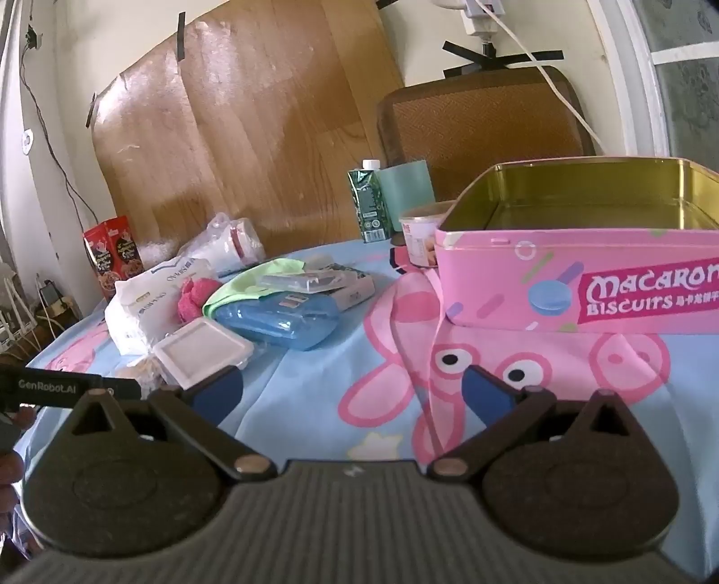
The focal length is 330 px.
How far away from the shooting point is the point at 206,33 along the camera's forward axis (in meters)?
0.48

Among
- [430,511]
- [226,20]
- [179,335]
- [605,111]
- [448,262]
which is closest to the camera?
[430,511]

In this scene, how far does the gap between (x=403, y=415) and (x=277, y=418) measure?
7.6 centimetres

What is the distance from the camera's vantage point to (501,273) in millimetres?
191

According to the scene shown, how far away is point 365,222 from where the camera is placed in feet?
1.71

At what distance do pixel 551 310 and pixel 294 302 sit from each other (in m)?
0.19

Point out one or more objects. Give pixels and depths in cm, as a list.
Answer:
- tin (579, 274): 16.1 cm

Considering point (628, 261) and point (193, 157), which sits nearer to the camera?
point (628, 261)

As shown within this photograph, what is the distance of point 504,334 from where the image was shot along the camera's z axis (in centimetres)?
20.3

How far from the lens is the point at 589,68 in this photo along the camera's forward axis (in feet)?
1.26

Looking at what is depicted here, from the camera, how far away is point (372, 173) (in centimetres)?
49.5

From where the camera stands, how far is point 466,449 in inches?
2.38

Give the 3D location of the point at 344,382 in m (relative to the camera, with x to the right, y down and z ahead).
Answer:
(-0.003, 0.060, 0.206)

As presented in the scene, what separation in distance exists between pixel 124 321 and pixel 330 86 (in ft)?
1.56

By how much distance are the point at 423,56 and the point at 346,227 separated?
339 millimetres

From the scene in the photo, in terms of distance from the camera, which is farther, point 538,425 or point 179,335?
point 179,335

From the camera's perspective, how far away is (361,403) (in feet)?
0.61

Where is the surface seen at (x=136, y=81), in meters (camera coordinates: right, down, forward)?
(-0.490, -0.475, 0.544)
